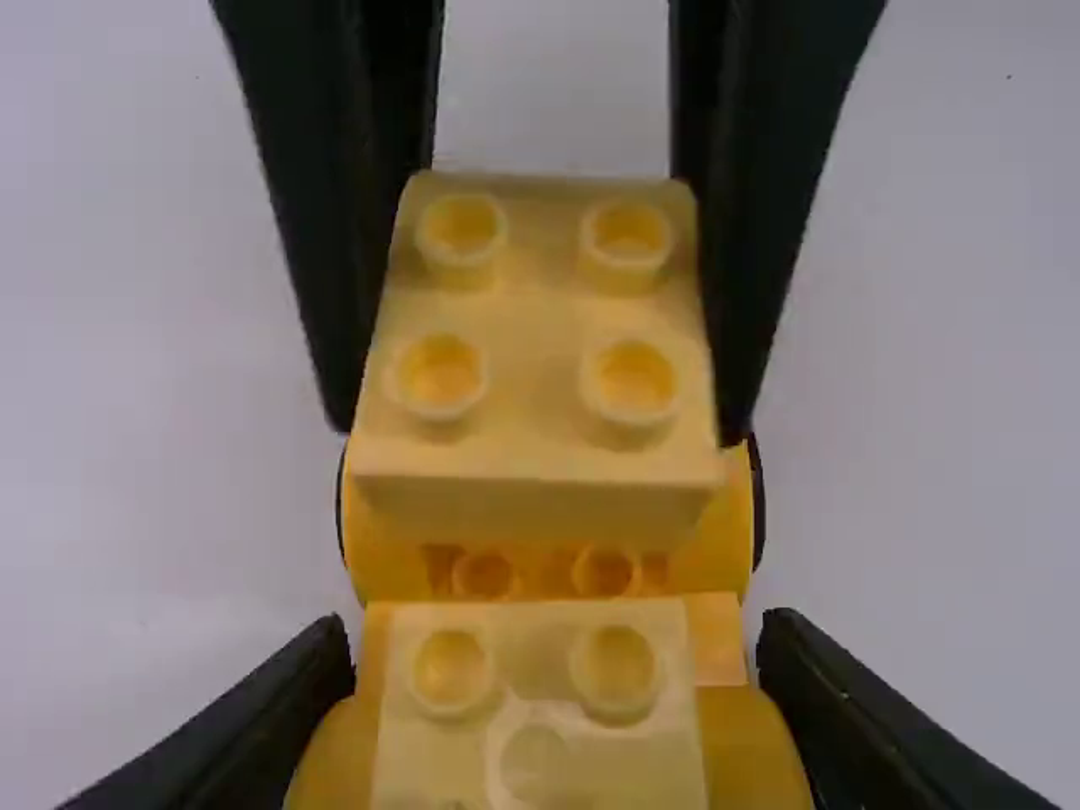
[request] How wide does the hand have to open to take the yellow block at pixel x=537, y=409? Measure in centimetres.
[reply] Around 3.3 centimetres across.
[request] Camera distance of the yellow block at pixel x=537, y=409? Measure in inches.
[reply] I'd estimate 2.4 inches.
